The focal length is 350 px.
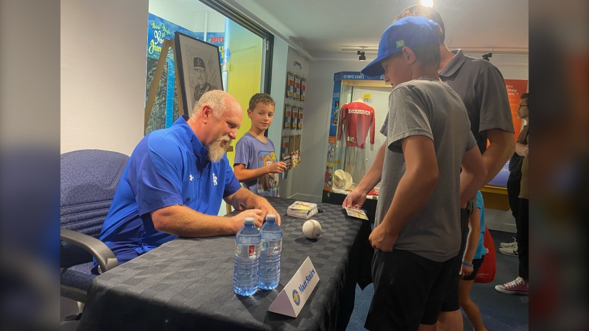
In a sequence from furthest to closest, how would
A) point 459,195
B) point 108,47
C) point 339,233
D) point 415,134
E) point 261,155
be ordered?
point 261,155
point 108,47
point 339,233
point 459,195
point 415,134

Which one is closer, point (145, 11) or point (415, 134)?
point (415, 134)

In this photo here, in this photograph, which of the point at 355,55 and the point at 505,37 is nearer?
the point at 505,37

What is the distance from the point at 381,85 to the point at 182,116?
12.9 ft

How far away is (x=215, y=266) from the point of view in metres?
1.16

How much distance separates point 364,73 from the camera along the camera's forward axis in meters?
1.46

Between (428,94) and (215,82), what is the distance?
2338 mm

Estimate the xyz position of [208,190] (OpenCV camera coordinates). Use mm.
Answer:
(-459, 130, 1865)

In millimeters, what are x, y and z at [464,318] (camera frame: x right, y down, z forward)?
(1221, 1096, 2520)

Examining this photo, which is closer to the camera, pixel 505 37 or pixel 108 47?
pixel 108 47

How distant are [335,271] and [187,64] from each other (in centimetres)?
219

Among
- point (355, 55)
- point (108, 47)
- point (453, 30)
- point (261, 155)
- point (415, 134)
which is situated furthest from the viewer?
point (355, 55)

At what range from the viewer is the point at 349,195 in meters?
2.16

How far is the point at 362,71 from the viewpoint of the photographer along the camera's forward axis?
1.39m

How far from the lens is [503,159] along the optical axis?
1.57 metres

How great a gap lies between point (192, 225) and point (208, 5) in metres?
2.81

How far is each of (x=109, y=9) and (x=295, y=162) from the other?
157 centimetres

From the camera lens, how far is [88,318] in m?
0.97

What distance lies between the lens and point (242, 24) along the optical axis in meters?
4.20

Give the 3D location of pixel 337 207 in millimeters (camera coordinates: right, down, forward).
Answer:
(274, 270, 2234)

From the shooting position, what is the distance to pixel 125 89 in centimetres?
234

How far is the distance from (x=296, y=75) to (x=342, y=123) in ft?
3.45

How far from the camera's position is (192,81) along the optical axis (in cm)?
285
